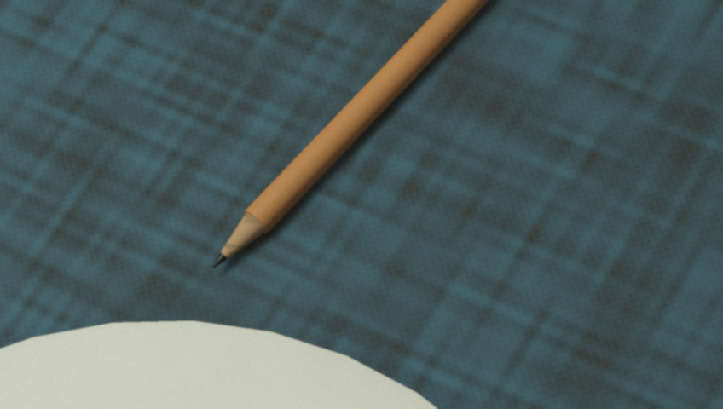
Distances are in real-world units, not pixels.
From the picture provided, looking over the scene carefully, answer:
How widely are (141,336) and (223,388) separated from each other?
2.8cm

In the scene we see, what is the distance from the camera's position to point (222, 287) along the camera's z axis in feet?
2.093

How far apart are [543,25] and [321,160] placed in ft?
0.251

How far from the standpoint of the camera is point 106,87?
67.9 centimetres

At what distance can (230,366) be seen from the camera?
0.610 metres

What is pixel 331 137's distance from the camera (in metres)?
0.647

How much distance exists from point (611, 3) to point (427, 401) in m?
0.140

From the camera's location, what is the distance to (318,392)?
602mm

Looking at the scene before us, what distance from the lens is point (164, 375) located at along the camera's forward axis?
2.010 ft

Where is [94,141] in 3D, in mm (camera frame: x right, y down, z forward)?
(-77, -18, 670)

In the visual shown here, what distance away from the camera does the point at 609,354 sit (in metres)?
0.608

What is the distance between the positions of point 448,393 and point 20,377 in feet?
0.373

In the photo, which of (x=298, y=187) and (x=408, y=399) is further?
(x=298, y=187)

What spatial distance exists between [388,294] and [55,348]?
3.55 inches

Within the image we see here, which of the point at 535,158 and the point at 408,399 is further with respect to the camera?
the point at 535,158

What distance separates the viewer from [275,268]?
25.13 inches

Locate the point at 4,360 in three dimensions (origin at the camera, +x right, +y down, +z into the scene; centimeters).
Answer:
(-9.5, 4.2, 62.1)

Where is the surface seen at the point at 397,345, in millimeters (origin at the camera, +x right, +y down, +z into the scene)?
(10, 38, 620)

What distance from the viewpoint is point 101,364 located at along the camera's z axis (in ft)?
2.025

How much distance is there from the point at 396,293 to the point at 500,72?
0.075 m
